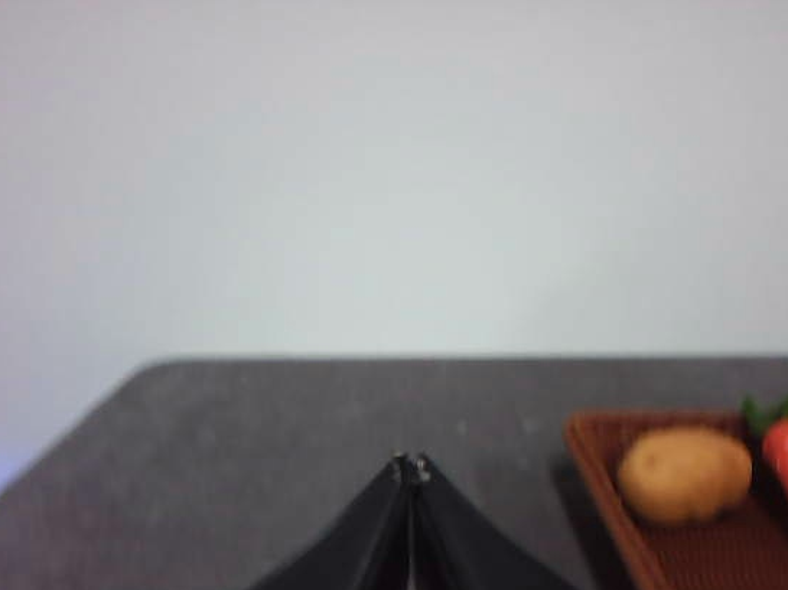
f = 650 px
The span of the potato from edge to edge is 90 millimeters.
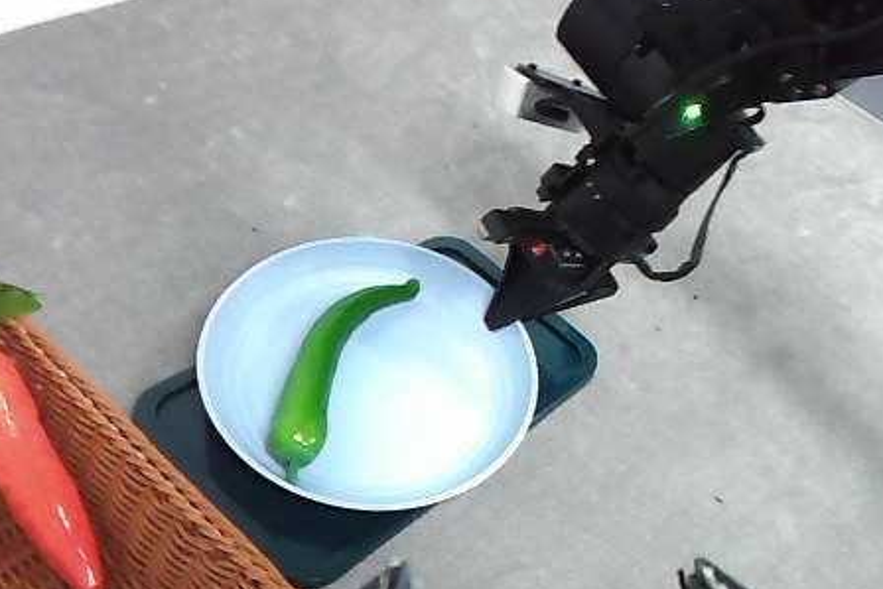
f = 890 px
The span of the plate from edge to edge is 205 millimeters.
